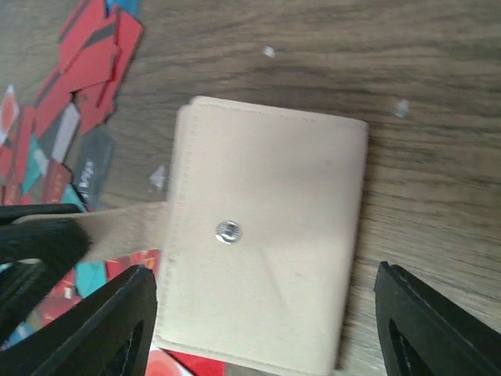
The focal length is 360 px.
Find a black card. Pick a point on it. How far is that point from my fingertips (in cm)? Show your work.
Where the fingertips would meet: at (265, 286), depth ~ 9.5 cm
Black card: at (90, 172), depth ~ 29.3 cm
Forward = object depth - fingertip depth = 29.3 - 9.5 = 19.8 cm
Right of the fingertips ~ -14.1 cm
Down from the fingertips ~ -2.3 cm
Distance = sqrt(forward**2 + right**2 + down**2) = sqrt(19.8**2 + (-14.1)**2 + (-2.3)**2) = 24.4 cm
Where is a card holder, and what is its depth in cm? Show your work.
Pixel: (254, 233)
Edges: (203, 355), (245, 102)
Size in the image = sqrt((245 - 203)**2 + (355 - 102)**2) = 256 px
Real size ~ 10.2 cm
Distance from the camera = focal length * real size / size in the image = 360 * 10.2 / 256 = 14.3 cm
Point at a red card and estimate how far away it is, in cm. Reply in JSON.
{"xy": [88, 13], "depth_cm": 31.9}
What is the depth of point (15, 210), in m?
0.127
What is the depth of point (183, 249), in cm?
14.2
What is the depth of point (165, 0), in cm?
24.7
